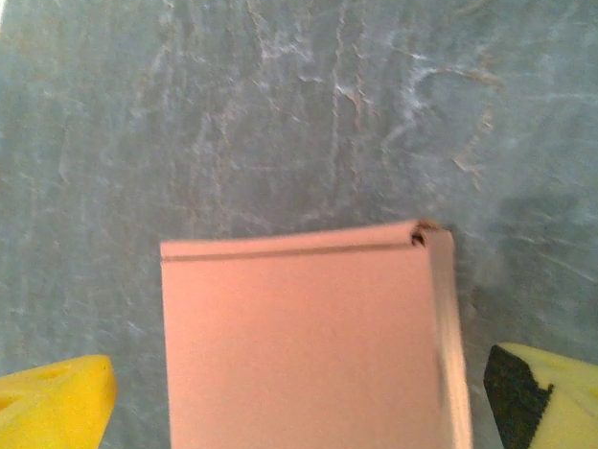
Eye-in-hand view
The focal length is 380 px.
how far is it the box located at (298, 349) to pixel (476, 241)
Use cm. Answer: Around 7.1 centimetres, point to point.
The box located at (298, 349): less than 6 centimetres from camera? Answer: No
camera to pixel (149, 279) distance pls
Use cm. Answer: It's about 21.5 centimetres away.
